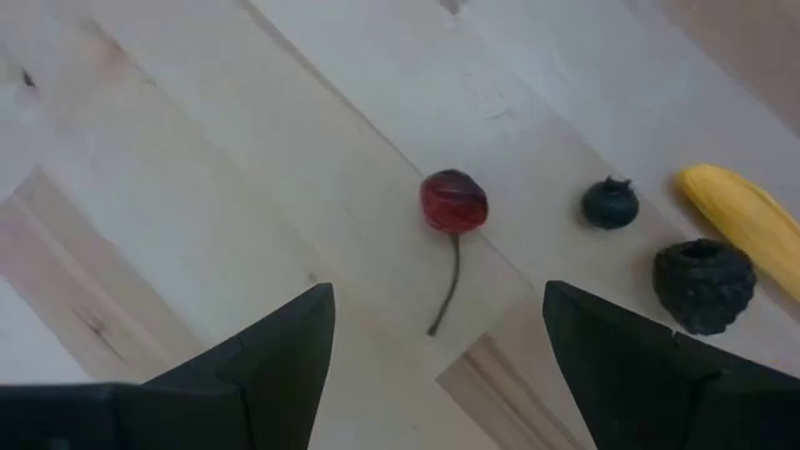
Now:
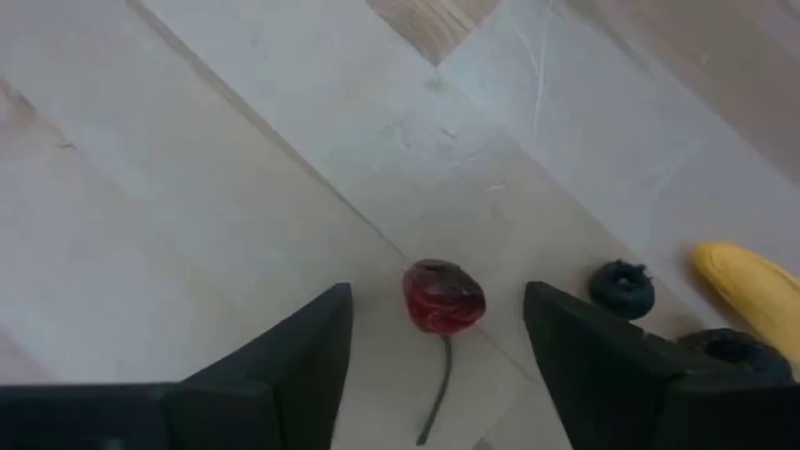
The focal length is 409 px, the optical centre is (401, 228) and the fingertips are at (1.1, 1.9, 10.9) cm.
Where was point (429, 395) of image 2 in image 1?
[440, 290]
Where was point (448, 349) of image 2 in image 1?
[456, 248]
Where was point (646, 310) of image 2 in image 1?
[630, 219]
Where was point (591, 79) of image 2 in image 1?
[595, 26]
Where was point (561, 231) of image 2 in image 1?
[560, 156]
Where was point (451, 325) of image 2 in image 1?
[460, 223]
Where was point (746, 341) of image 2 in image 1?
[717, 246]
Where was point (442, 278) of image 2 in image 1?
[453, 180]
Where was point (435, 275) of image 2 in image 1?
[448, 178]
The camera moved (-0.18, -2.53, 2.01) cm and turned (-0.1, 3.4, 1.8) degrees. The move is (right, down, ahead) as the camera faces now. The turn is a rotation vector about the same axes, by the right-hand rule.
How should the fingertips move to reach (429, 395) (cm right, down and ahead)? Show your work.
Match in image 1: (440, 290)
Lens distortion: small
Without the rotation = (440, 290) rotated by (0.1, -3.4, -1.8) degrees = (418, 288)
Disparity in y = 288 − 395 = -107 px
Pixels from centre = 288 − 228 = 60 px
Depth = (focal length × move down − pixels from centre × move ahead) / disparity = (409 × (-2.53) − 60 × 2.01) / (-107) = (-1034.77 − 120.6) / (-107) = -1155.37 / (-107) = 10.8 cm
Right of the camera = (x − centre x) × depth / focal length = (429 − 401) × 10.8 / 409 = 0.7 cm
Down from the camera = (y − centre y) × depth / focal length = (395 − 228) × 10.8 / 409 = 4.4 cm
Offset = (right, down, depth) − fingertips = (0.7, 4.4, 10.8) − (1.1, 1.9, 10.9) = (-0.4, 2.5, -0.1) cm
Would the fingertips close on that exact spot? no
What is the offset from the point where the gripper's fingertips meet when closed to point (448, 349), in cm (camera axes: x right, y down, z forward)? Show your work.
Match in image 1: (456, 248)
Lens distortion: small
Without the rotation = (456, 248) rotated by (0.1, -3.4, -1.8) degrees = (432, 246)
Disparity in y = 246 − 349 = -103 px
Pixels from centre = 246 − 228 = 18 px
Depth = (focal length × move down − pixels from centre × move ahead) / disparity = (409 × (-2.53) − 18 × 2.01) / (-103) = (-1034.77 − 36.18) / (-103) = -1070.95 / (-103) = 10.4 cm
Right of the camera = (x − centre x) × depth / focal length = (448 − 401) × 10.4 / 409 = 1.2 cm
Down from the camera = (y − centre y) × depth / focal length = (349 − 228) × 10.4 / 409 = 3.1 cm
Offset = (right, down, depth) − fingertips = (1.2, 3.1, 10.4) − (1.1, 1.9, 10.9) = (0.1, 1.2, -0.5) cm
Would the fingertips close on that exact spot? yes
